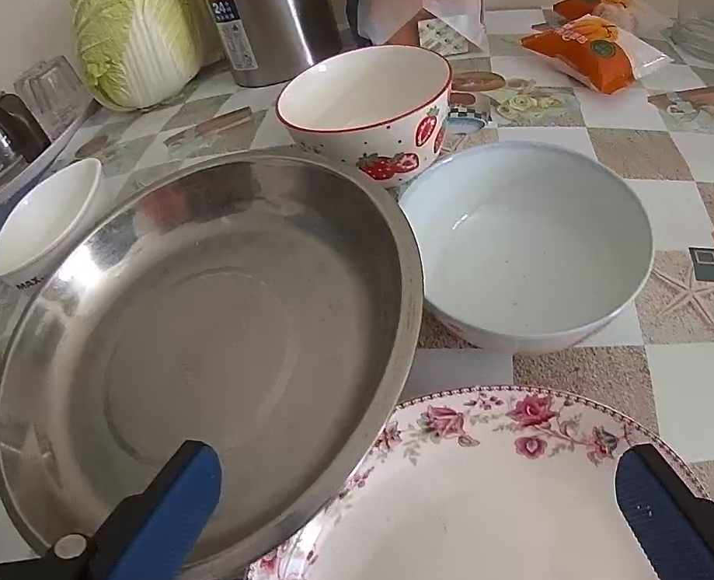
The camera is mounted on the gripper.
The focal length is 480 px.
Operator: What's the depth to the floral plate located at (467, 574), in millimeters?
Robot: The floral plate located at (467, 574) sits about 155 mm away.
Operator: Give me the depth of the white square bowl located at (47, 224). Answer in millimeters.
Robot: The depth is 345 mm.
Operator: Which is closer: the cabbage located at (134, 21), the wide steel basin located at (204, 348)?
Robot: The wide steel basin is closer.
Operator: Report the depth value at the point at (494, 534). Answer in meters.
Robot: About 0.161 m.
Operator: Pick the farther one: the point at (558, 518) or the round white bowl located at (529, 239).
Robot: The round white bowl located at (529, 239) is further away.
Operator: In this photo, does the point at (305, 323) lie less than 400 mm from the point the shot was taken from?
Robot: Yep
